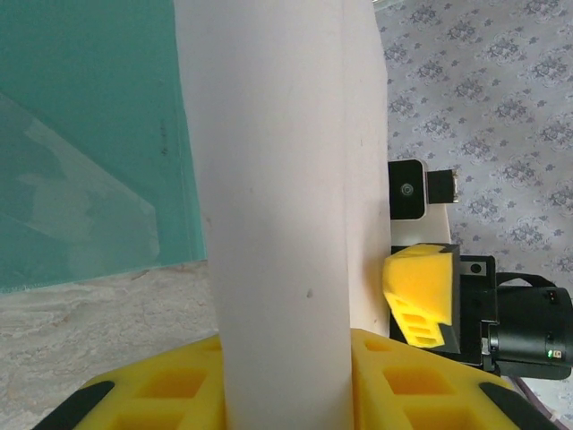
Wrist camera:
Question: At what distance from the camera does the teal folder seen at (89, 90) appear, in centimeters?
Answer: 31.2 cm

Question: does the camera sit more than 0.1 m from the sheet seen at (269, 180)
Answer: no

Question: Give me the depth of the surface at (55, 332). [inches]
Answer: 10.5 in

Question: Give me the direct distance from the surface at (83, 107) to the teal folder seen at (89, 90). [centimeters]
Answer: 1.9 cm

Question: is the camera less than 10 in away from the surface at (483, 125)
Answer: no

